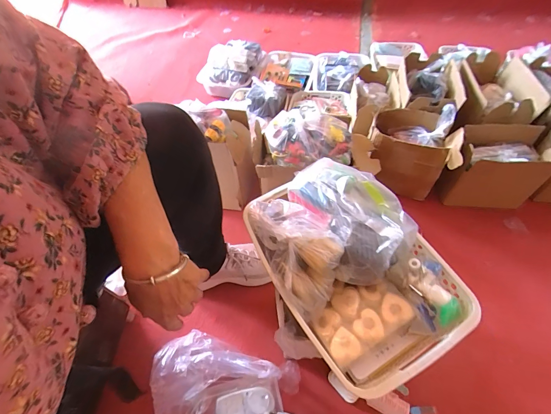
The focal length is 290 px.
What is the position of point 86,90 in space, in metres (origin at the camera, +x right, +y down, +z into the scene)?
(-0.172, -0.106, 0.265)

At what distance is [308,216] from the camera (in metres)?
0.397

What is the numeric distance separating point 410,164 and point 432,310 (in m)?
0.476

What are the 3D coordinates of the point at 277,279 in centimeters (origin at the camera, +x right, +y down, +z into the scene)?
(0.3, 9.1, 36.3)

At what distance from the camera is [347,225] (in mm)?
373

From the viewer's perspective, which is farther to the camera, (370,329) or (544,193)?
(544,193)

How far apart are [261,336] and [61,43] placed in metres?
0.582

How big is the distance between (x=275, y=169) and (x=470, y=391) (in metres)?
0.584

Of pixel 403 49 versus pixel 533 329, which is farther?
pixel 403 49

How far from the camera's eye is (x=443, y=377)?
1.905 ft

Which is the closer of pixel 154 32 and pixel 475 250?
pixel 475 250

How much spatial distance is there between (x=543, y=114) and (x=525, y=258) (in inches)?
15.86

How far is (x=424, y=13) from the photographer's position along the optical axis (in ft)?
6.877

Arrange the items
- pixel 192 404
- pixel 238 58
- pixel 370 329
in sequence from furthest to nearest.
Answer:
pixel 238 58, pixel 192 404, pixel 370 329

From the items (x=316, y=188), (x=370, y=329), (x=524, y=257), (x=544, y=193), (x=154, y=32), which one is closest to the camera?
(x=370, y=329)

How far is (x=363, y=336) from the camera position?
35.1 cm

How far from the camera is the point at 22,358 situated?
0.539 ft

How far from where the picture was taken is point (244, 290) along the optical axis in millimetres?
690

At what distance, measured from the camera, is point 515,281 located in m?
0.705

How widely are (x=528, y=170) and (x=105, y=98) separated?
2.924 feet

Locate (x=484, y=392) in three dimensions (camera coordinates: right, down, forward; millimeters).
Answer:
(411, 365, 573)

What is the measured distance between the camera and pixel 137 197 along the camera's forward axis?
0.908 feet

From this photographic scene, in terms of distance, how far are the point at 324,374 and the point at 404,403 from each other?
14.9 centimetres
